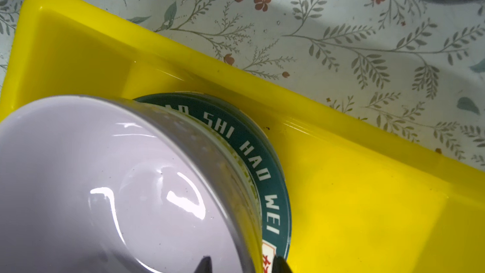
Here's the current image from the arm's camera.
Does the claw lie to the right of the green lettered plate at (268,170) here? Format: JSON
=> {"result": false}
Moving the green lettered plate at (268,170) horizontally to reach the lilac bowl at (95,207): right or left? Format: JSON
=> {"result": "left"}
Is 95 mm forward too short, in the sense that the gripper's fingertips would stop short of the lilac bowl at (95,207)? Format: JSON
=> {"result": false}
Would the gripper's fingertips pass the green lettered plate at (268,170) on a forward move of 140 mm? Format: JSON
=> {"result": true}
